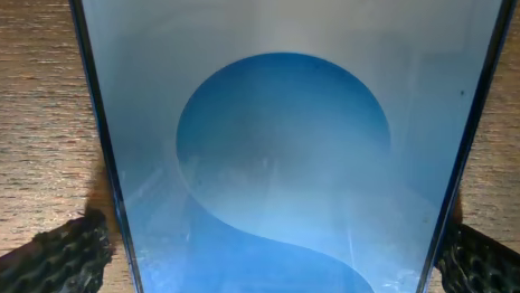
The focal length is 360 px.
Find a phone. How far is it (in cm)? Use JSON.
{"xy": [292, 31], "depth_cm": 6.6}
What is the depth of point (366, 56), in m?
0.068
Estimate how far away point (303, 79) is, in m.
0.070
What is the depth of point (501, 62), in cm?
7.6
